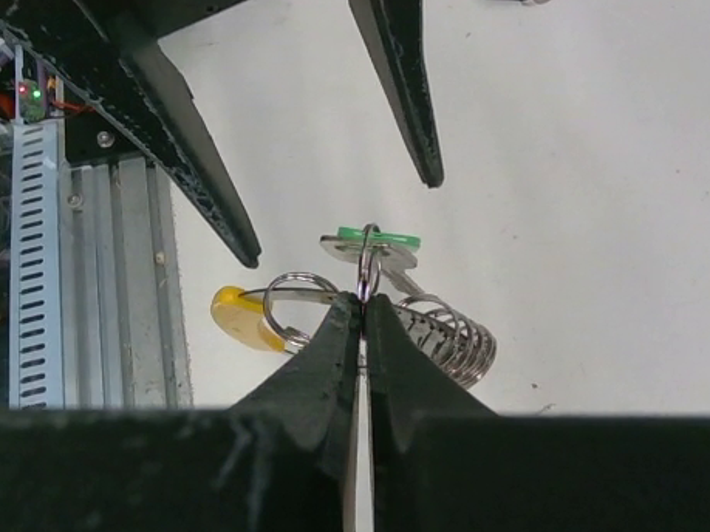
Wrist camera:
Q: Can you tell how far the surface at (593, 306) is from the camera?
(A) 0.755 m
(B) 0.432 m
(C) 1.320 m
A: B
Q: So how far away from us is the surface at (373, 109) in this picture?
(A) 0.241 m
(B) 0.497 m
A: B
Q: ok so the surface at (706, 351) and the surface at (225, 149), which one is further away from the camera in this shot
(A) the surface at (706, 351)
(B) the surface at (225, 149)
A: B
Q: Estimate the camera's range to the surface at (197, 375).
(A) 0.428 m
(B) 0.228 m
(C) 0.804 m
(D) 1.511 m
A: A
